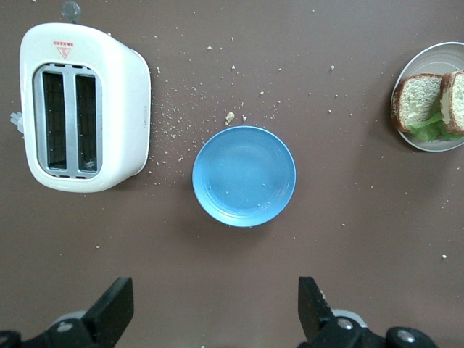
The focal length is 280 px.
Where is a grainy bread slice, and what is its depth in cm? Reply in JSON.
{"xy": [416, 96], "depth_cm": 50.1}
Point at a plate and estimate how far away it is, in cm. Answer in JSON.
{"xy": [243, 177], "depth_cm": 55.6}
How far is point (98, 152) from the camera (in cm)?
37.9
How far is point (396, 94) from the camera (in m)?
0.500
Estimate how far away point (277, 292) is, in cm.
62.0
